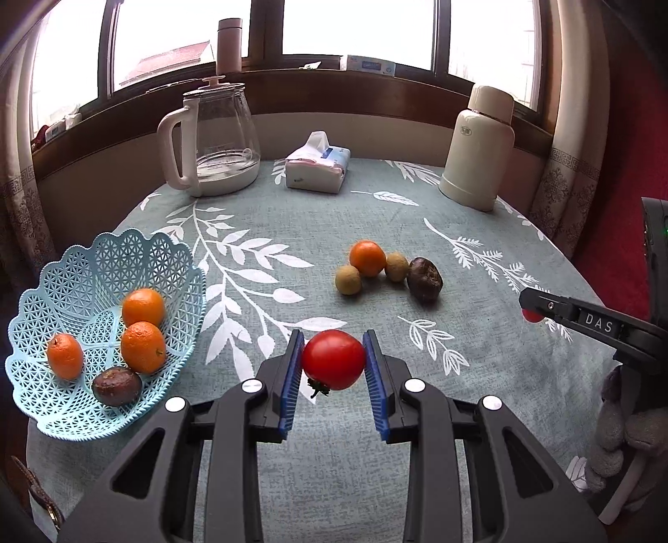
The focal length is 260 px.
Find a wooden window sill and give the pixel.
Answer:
[376, 90]

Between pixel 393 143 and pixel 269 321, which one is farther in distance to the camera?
pixel 393 143

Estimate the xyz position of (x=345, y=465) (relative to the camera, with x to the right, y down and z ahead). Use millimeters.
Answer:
(9, 119, 128)

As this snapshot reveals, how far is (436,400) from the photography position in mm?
67

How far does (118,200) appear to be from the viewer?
536mm

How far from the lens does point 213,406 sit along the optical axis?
69 mm

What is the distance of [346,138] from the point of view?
58.7 centimetres

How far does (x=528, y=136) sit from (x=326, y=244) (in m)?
0.915

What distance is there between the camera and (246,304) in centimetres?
22.6

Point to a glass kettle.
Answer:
[217, 138]

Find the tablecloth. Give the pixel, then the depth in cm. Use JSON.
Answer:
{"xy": [292, 217], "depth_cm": 33.1}

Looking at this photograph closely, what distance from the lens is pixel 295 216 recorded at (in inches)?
13.21

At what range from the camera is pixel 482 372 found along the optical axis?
18.4cm

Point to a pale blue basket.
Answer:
(63, 267)

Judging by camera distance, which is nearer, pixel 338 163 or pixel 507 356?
pixel 507 356

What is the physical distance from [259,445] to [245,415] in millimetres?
102

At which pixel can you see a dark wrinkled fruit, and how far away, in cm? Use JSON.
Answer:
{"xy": [425, 279], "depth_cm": 23.2}

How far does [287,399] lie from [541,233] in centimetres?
53.8

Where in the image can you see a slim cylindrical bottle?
[228, 46]

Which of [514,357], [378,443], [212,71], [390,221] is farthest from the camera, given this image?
[212,71]

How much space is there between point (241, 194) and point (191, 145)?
122mm

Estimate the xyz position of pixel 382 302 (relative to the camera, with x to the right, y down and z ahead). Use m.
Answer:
(0.049, 0.027, 0.242)

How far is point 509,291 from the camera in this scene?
260 millimetres
